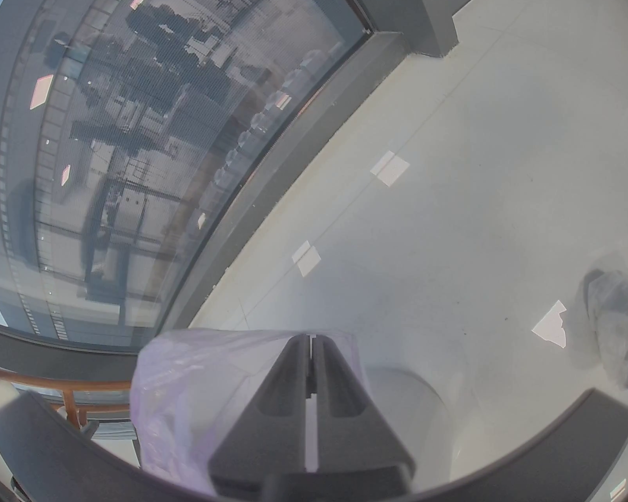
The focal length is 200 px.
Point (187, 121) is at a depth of 319 millimetres.
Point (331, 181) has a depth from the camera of 373 millimetres.
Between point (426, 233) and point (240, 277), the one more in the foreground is point (426, 233).
